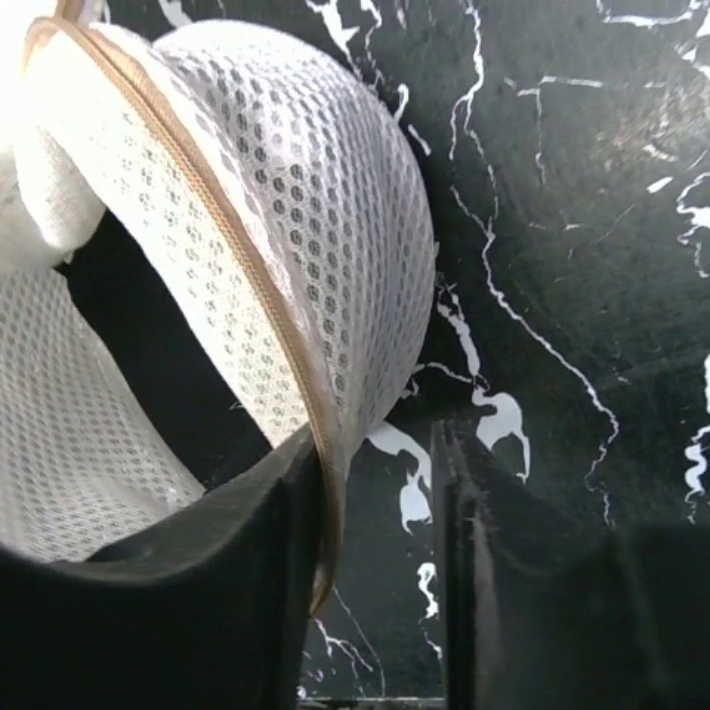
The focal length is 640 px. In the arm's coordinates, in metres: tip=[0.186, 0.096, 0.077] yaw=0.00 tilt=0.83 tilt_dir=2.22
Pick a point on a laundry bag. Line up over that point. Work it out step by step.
Laundry bag: at (206, 132)
Where the gripper would land: (378, 435)
Gap right in the picture ~ -0.021 m
Gap up in the picture ~ 0.066 m
Picture right, in the arm's axes = (cos(yaw), sin(yaw)) = (cos(0.00), sin(0.00)) = (1.000, 0.000)
Picture up, in the arm's axes = (-sin(yaw), cos(yaw)) = (0.000, 1.000)
Move = gap right * picture right + gap up * picture up = -0.021 * (1.000, 0.000) + 0.066 * (0.000, 1.000) = (-0.021, 0.066) m
Goal = tip + move = (0.186, 0.096) + (-0.021, 0.066) = (0.165, 0.162) m
Length of the move = sqrt((-0.021)**2 + 0.066**2) = 0.069 m
Lined up before moving (within 0.02 m)? 0.069 >= 0.02, so no
